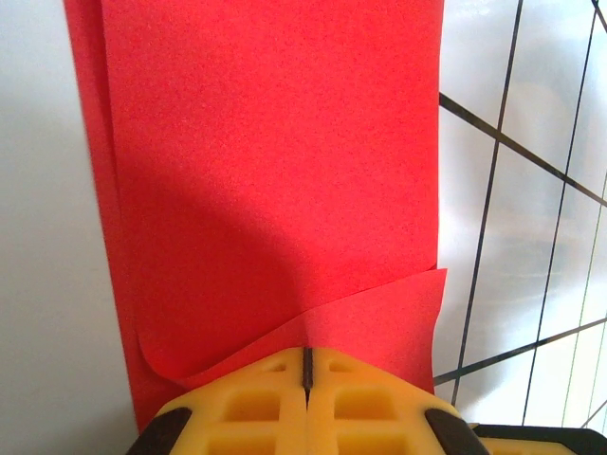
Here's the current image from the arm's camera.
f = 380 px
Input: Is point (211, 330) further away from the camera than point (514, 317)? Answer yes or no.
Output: no
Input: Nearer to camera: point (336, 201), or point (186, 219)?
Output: point (186, 219)
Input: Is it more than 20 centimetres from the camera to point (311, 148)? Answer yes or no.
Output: no
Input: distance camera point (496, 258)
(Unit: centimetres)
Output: 16.8 centimetres
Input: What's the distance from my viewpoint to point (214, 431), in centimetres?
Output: 5.8 centimetres
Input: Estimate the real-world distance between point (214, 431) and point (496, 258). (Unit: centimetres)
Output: 15.1 centimetres
